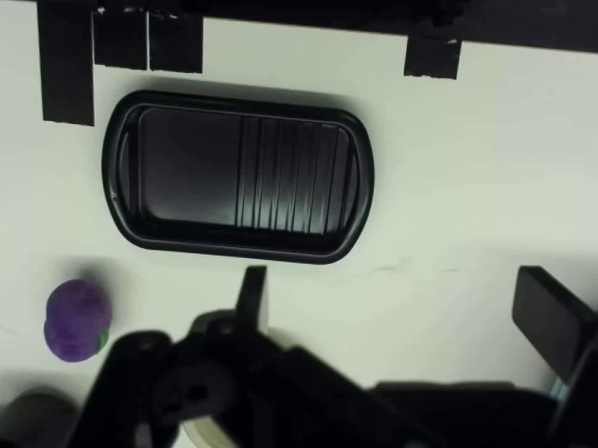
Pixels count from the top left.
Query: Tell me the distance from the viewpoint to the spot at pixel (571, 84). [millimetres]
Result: Approximately 430 millimeters
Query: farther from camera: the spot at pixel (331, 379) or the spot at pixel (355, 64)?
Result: The spot at pixel (355, 64)
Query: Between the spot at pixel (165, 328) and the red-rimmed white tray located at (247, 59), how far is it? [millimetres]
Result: I can't spot any red-rimmed white tray.
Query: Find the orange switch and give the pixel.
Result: I don't see the orange switch anywhere in the frame.
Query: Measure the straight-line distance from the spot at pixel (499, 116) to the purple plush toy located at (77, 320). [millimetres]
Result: Approximately 456 millimeters
